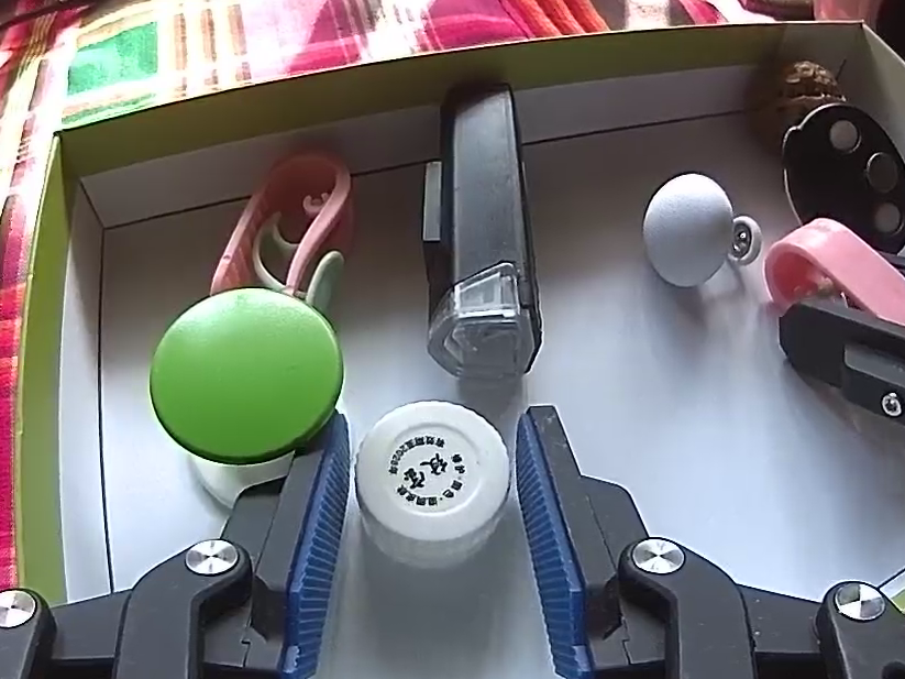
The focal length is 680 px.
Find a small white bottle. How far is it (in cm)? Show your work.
Location: (431, 481)
Opposite edges: (355, 470), (507, 499)
Apparent span = √((507 − 355)² + (499 − 470)²) = 155 px
Real span ≈ 2.6 cm
Distance = focal length × real span ÷ apparent span = 680 × 2.6 ÷ 155 = 11.4 cm
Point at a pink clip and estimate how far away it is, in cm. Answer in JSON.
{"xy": [847, 273], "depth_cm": 13.5}
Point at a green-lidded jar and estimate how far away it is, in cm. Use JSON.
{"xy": [247, 373], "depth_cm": 10.8}
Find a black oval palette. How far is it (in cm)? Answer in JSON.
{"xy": [847, 173], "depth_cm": 16.0}
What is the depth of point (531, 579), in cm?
11.7
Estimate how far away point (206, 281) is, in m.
0.157
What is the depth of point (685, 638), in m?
0.063
